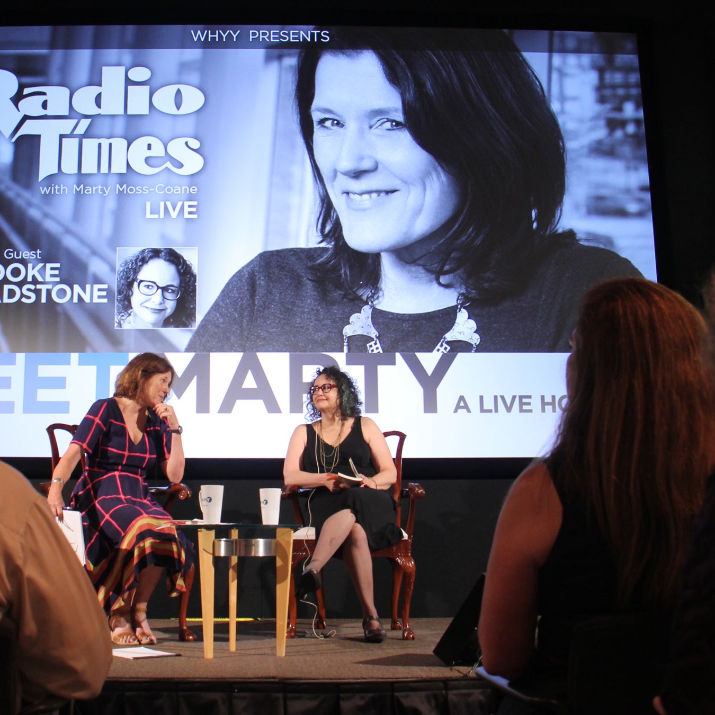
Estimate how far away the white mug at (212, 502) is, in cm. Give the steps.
Edges: (211, 485), (209, 523)
Real size ≈ 15.9 cm
Size in pixels = √((211 − 209)² + (523 − 485)²) = 38 px
Focal length ≈ 870 px
Distance = focal length × real size / size in pixels = 870 × 15.9 / 38 = 364.0 cm
